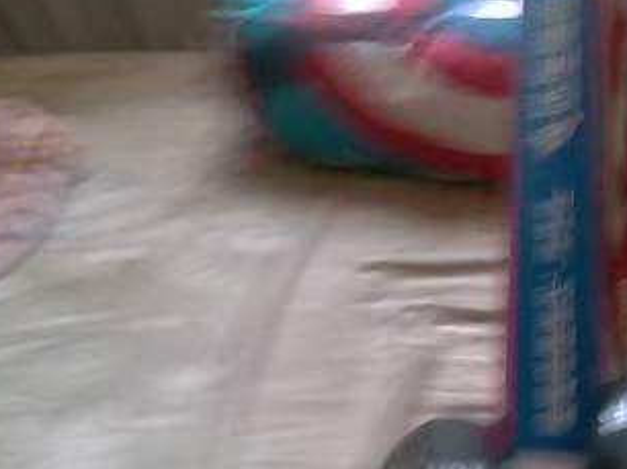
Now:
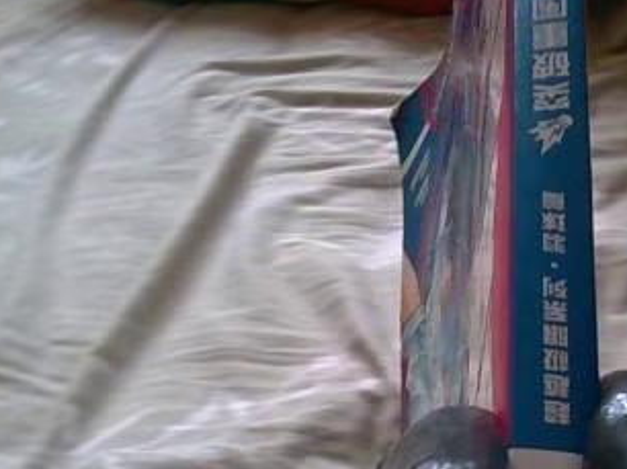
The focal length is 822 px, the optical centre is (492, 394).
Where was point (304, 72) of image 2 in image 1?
[466, 276]
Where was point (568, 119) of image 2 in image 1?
moved
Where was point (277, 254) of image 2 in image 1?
out of view
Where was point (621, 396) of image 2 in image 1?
on the gripper
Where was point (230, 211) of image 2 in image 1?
hidden
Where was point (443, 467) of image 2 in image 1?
on the gripper
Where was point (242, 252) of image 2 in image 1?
out of view
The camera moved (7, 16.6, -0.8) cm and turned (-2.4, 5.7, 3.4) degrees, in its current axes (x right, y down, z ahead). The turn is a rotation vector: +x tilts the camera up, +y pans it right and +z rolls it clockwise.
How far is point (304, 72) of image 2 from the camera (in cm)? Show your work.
Match in image 1: (466, 276)
Lens distortion: small
With the camera's turn undone = (466, 276) rotated by (2.4, -5.7, -3.4) degrees = (375, 244)
Disparity in y = 244 - 72 = 172 px
Pixels from centre = 244 - 394 = -150 px
Depth = (focal length * move down - pixels from centre * move ahead) / disparity = (822 * 16.6 - (-150) * (-0.8)) / 172 = (13645.2 - 120) / 172 = 13525.2 / 172 = 78.6 cm
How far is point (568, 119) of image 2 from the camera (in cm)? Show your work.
Match in image 1: it moved, so can't triangulate
Estimated depth ≈ 10.6 cm
